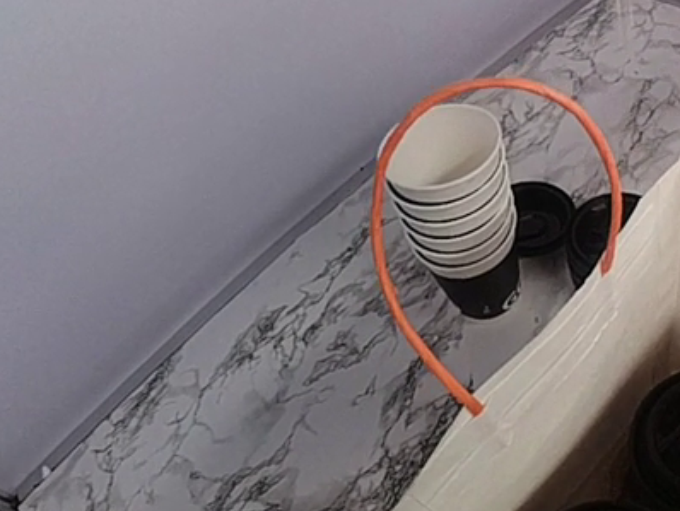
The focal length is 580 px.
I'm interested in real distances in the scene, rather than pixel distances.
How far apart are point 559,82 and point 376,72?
229mm

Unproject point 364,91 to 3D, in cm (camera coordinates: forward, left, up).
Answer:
(65.7, -2.7, 19.1)

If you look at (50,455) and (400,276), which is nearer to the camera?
(400,276)

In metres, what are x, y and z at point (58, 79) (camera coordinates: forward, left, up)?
(0.463, 0.255, 0.155)

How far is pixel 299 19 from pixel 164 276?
0.31 m

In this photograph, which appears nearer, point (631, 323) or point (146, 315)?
point (631, 323)

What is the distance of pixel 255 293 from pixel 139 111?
0.788ft

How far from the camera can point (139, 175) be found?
0.56 metres

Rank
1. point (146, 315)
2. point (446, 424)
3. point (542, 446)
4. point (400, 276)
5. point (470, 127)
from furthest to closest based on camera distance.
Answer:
1. point (146, 315)
2. point (400, 276)
3. point (446, 424)
4. point (470, 127)
5. point (542, 446)

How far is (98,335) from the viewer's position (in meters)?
0.62

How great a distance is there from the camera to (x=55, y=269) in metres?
0.55

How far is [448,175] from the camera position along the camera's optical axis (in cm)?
42.0

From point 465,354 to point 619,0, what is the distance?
58.7 centimetres

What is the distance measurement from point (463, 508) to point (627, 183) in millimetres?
431

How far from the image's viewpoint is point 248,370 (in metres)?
0.59

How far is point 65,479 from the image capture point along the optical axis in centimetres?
60.5

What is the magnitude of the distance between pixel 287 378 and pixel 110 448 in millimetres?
238

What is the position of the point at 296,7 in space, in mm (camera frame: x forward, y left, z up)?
(556, 50, 253)

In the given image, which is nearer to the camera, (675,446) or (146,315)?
(675,446)

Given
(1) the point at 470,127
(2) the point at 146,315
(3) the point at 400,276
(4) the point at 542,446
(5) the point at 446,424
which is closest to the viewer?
(4) the point at 542,446

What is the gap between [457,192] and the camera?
1.211ft

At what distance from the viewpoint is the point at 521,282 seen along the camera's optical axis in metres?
0.52

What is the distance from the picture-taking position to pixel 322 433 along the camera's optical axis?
20.15 inches
